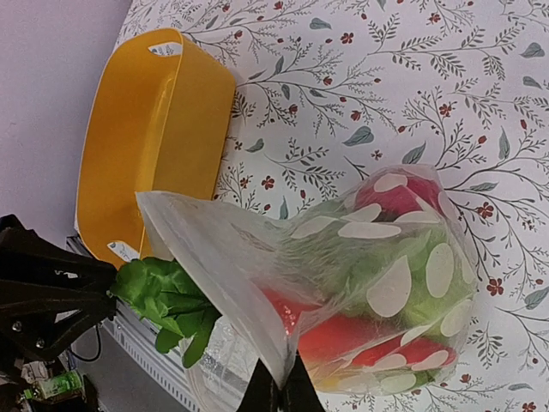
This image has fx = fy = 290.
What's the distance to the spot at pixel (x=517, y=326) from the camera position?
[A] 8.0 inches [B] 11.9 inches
A
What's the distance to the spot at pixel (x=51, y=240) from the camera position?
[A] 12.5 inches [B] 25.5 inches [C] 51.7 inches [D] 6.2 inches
B
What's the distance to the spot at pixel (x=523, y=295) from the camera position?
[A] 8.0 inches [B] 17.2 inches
A
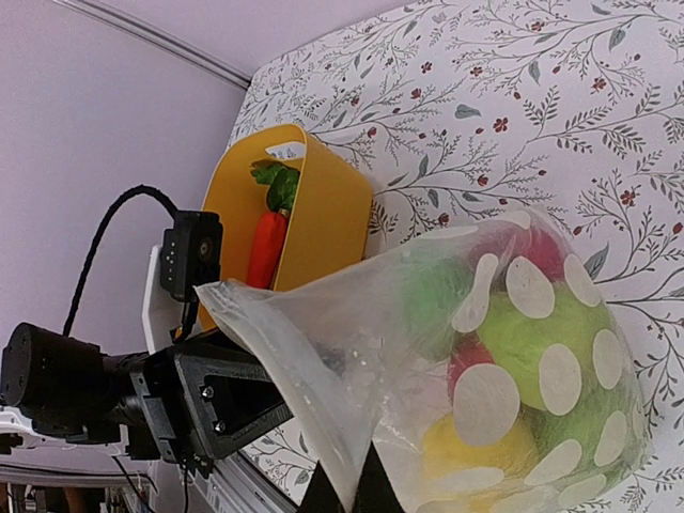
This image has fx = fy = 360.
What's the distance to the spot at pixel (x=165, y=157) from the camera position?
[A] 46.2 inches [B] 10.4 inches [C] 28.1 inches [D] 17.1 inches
C
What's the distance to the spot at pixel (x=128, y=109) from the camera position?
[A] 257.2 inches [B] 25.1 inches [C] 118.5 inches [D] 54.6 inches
B
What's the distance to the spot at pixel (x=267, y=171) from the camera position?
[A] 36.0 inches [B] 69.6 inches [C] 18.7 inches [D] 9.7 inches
C
